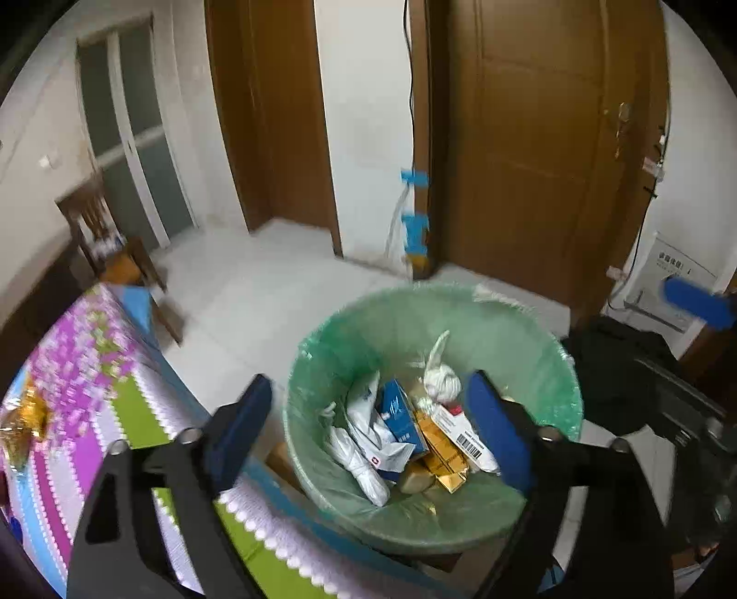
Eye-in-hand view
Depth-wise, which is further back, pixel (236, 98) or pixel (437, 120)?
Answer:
pixel (236, 98)
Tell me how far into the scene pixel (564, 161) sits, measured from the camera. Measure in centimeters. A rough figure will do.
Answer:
83 cm
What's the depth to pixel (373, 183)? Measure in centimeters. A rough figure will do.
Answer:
119 cm
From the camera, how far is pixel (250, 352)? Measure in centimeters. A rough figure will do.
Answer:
115 cm
